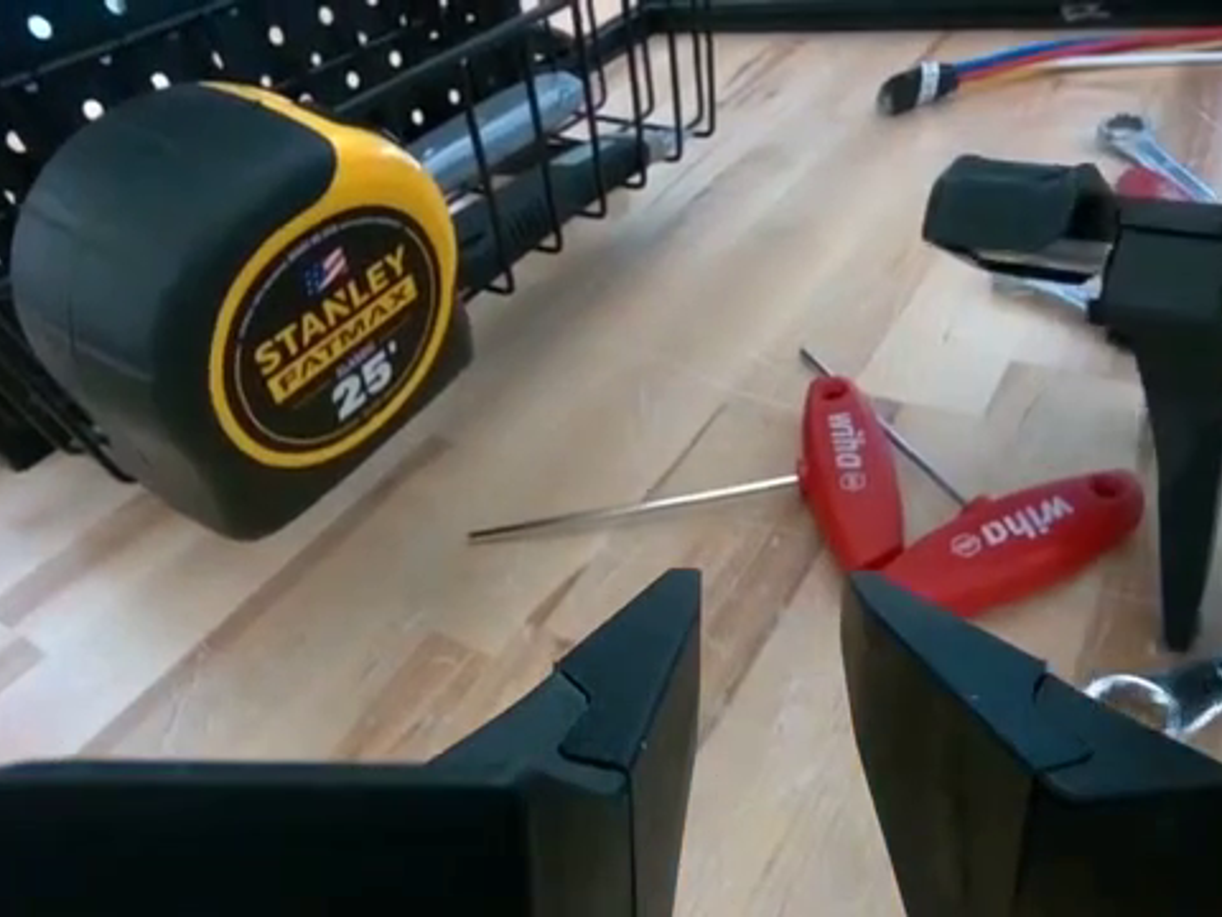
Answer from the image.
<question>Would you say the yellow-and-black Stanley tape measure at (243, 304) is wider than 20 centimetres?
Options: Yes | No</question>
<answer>No</answer>
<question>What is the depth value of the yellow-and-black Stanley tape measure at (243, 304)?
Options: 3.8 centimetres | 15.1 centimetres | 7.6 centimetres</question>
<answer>15.1 centimetres</answer>
